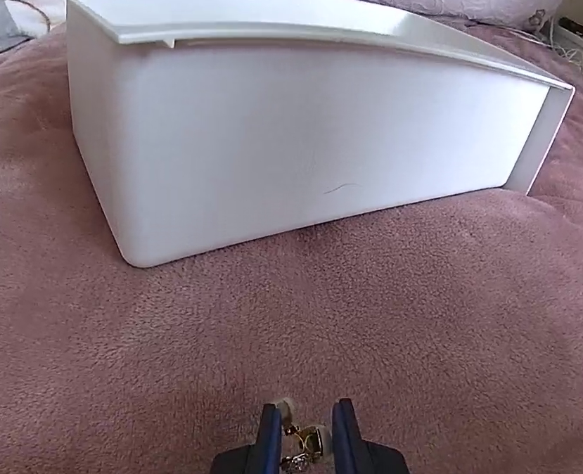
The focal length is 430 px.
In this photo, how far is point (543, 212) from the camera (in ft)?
0.88

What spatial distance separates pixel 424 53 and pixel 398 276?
0.338 ft

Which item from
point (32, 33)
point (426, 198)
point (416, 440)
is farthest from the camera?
point (32, 33)

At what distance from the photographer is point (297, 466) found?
0.12m

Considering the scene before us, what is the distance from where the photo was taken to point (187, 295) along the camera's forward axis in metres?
0.17

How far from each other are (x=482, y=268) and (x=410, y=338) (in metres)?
0.07

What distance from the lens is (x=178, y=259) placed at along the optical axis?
0.590 ft

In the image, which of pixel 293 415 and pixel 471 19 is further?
pixel 471 19

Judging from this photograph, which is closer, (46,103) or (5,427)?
(5,427)

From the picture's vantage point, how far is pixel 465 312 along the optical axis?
0.18m

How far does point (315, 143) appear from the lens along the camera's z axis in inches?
6.97

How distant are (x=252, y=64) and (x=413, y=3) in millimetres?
767

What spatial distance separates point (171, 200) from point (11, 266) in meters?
0.07

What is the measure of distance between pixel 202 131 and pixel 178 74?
0.082ft

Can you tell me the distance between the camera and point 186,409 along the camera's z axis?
0.13m

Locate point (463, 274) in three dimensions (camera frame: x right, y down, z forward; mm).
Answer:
(86, 17, 203)

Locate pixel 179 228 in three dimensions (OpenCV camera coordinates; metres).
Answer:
(-0.044, -0.004, 0.169)

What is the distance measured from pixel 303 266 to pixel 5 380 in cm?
13.3

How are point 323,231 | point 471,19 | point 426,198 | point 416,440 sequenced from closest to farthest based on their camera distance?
point 416,440
point 323,231
point 426,198
point 471,19

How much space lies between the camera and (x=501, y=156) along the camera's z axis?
272mm

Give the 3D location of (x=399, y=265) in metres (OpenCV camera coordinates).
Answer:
(0.052, 0.013, 0.204)

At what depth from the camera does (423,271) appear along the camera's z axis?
202 mm

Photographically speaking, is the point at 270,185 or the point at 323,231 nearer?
the point at 270,185
